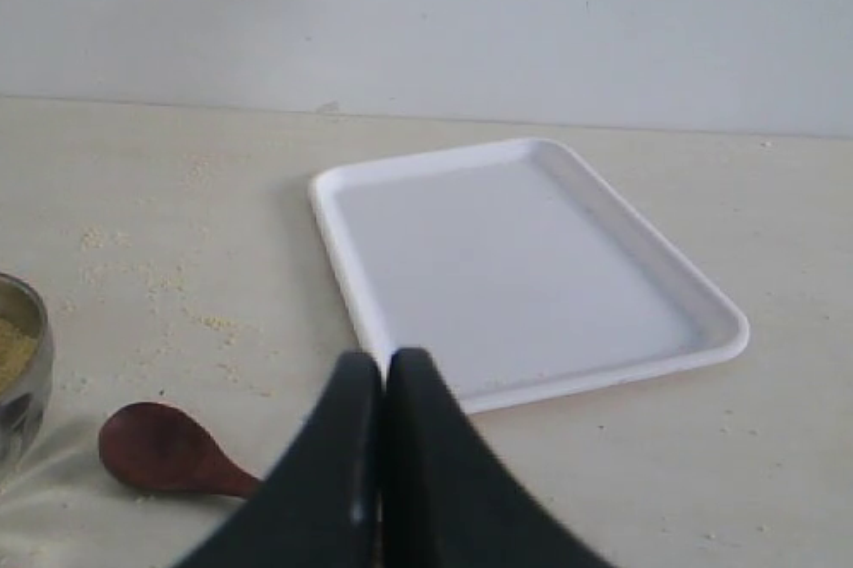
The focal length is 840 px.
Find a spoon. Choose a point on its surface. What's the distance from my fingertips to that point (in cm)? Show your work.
Where the fingertips would meet: at (384, 408), depth ≈ 12.0 cm
Spoon: at (161, 449), depth ≈ 37.5 cm
Ahead = object depth - fingertip depth = 37.5 - 12.0 = 25.5 cm
Right of the fingertips ≈ -10.0 cm
Down from the fingertips ≈ 8.5 cm
Straight-line distance = sqrt(ahead^2 + right^2 + down^2) = sqrt(25.5^2 + (-10.0)^2 + 8.5^2) = 28.7 cm
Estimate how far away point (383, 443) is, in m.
0.095
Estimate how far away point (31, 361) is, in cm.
34.6
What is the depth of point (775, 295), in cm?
47.6
